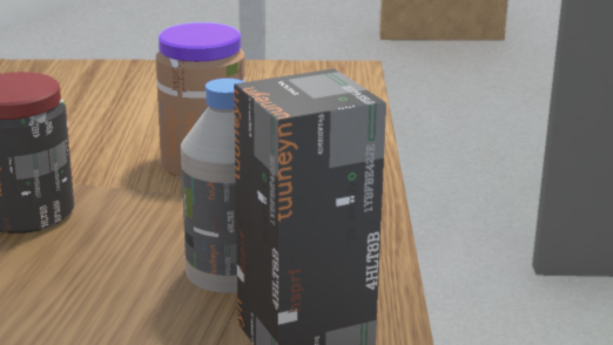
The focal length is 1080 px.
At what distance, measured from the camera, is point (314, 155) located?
670mm

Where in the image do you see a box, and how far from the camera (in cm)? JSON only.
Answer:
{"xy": [308, 217], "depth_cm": 68.6}

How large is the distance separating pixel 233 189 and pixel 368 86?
0.492m

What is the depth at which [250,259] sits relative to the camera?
0.735m

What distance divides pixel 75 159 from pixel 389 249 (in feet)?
1.126

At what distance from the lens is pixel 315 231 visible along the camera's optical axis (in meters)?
0.693

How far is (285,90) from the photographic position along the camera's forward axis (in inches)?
27.34

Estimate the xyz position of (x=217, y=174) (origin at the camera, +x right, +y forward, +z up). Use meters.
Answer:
(-0.064, 0.781, -0.001)

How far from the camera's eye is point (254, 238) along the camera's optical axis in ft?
2.368

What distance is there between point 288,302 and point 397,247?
8.34 inches

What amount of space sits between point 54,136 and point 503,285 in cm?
175.4

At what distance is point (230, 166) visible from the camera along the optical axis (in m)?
0.778

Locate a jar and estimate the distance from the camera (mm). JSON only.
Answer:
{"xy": [18, 151], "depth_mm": 868}

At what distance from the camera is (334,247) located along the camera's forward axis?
0.704 metres

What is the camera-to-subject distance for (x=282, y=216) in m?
0.677

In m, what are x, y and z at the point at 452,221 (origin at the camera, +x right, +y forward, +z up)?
(0.369, 2.778, -0.123)
